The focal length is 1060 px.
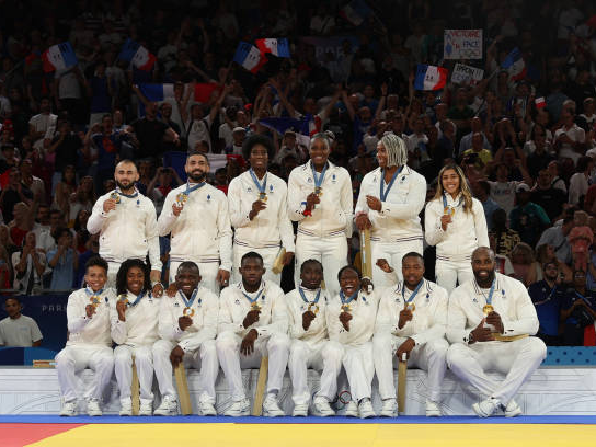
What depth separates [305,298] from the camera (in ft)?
34.0

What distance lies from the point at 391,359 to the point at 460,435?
1.45 m

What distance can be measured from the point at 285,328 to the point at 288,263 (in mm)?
1113

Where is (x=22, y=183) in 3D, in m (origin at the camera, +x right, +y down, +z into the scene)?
(-4.03, -0.58, 15.48)

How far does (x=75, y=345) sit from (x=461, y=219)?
401cm

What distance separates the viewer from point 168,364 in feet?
33.1

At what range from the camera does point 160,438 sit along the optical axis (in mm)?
8514

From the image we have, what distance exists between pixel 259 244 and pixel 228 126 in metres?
5.23

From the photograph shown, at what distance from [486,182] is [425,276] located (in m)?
1.79

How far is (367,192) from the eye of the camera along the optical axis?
35.5ft

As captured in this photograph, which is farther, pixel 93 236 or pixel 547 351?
pixel 93 236

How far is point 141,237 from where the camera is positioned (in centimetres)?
1083

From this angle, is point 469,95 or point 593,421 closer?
point 593,421

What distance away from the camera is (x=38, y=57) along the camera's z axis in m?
18.2

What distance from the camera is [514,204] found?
46.2 feet

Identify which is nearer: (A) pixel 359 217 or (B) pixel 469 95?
(A) pixel 359 217

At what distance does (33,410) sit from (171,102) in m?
7.24

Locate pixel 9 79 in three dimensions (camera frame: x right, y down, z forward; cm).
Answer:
(-496, -248, 1821)

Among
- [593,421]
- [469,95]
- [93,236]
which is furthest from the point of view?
[469,95]

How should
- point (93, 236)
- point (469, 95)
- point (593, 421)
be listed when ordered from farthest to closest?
point (469, 95) > point (93, 236) > point (593, 421)

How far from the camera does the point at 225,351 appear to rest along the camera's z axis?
9968mm

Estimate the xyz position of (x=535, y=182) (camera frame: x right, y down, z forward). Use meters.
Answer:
(3.25, -0.56, 14.53)

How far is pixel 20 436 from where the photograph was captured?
8.72 metres
